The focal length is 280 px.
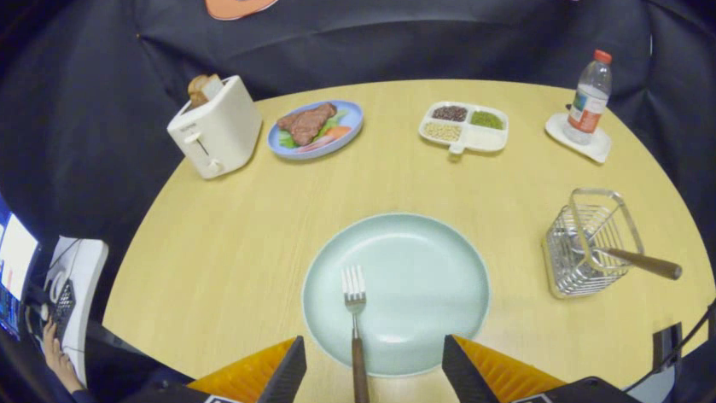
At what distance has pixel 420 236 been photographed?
32.7 centimetres

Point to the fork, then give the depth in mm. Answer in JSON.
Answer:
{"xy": [357, 337], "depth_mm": 251}

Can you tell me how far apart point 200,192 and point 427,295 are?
48.9cm

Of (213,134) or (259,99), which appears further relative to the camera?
(259,99)

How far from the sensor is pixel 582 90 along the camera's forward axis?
1.054 feet

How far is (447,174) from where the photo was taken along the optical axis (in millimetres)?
413

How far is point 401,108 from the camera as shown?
0.58 metres

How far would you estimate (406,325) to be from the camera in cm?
25.9

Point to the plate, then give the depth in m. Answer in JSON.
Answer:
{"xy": [424, 252], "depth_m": 0.314}

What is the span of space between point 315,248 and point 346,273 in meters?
0.07

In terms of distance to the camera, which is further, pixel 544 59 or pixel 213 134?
pixel 544 59

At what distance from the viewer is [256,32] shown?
656 mm

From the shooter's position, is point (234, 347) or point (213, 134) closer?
point (234, 347)

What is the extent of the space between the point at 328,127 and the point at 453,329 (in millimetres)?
470

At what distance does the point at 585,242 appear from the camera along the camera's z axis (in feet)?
0.61

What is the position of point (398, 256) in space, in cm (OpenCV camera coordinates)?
(4.8, 7.4, 31.7)

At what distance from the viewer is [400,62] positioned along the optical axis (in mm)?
749

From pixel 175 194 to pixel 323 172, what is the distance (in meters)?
0.37

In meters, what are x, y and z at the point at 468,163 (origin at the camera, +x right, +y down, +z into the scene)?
(0.178, -0.074, 0.423)
